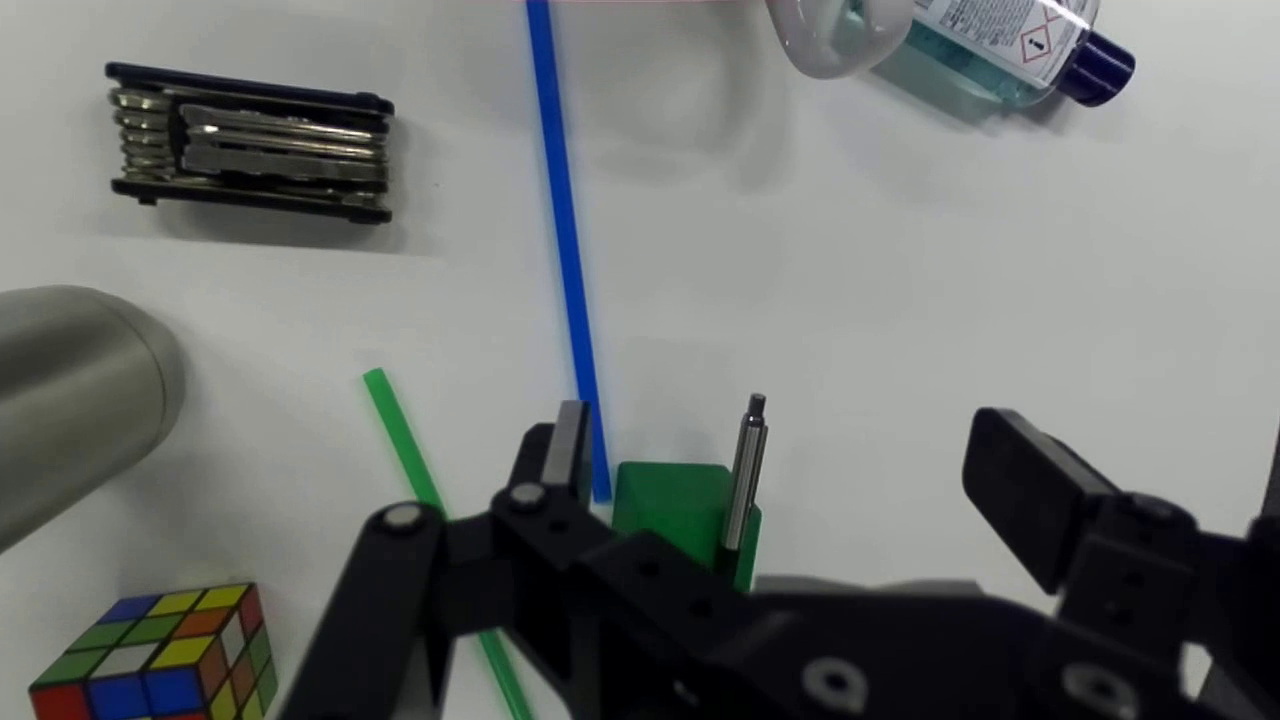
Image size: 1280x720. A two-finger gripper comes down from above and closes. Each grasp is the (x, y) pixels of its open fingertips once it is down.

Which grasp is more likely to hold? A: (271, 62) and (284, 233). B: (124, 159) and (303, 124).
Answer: A

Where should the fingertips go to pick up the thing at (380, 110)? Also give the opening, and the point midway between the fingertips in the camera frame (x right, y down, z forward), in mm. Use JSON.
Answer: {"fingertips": [[265, 53], [269, 239]], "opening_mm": 64, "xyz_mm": [-129, -75, 245]}

